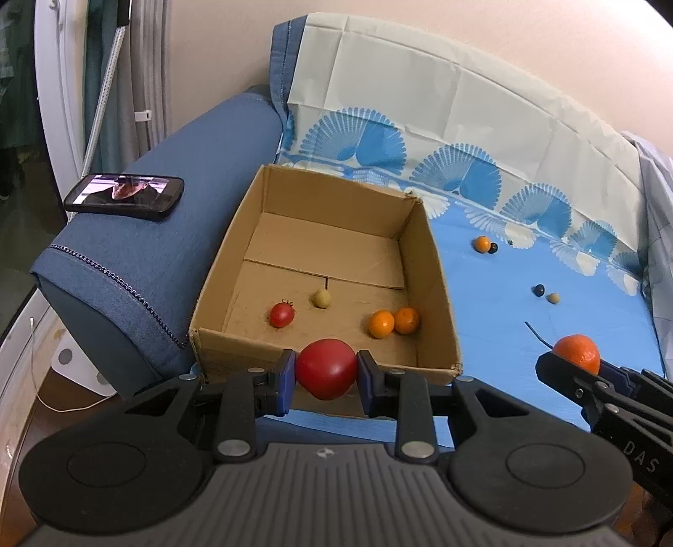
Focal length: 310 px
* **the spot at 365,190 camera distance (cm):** 53
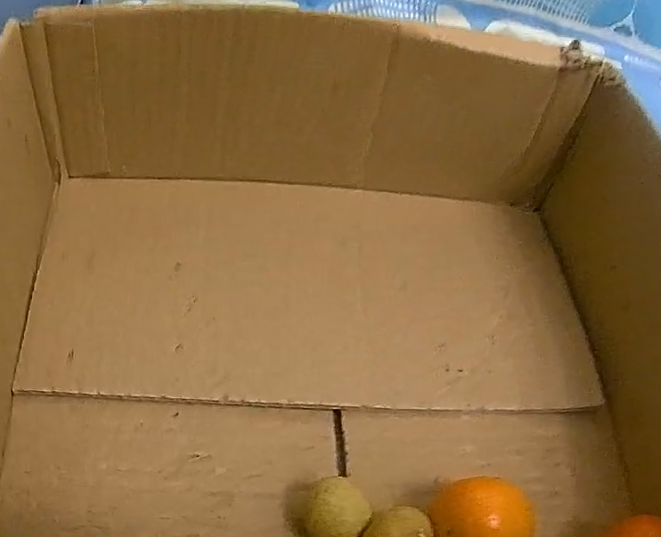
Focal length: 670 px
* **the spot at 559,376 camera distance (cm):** 30
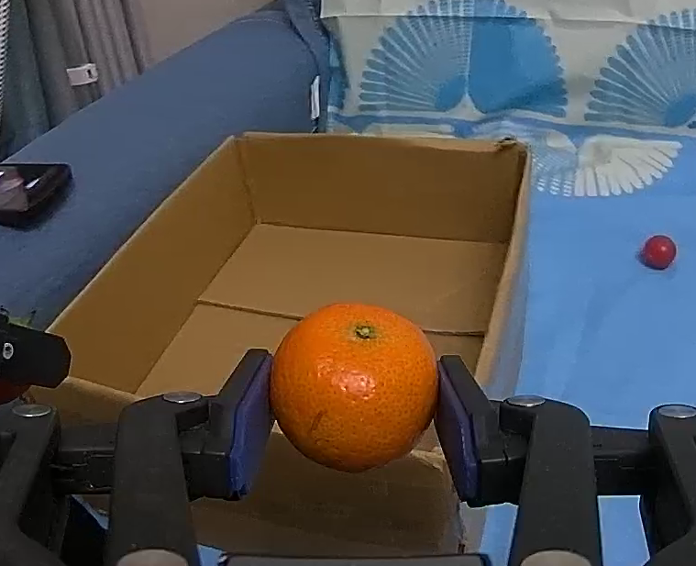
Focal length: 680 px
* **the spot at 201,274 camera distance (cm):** 61
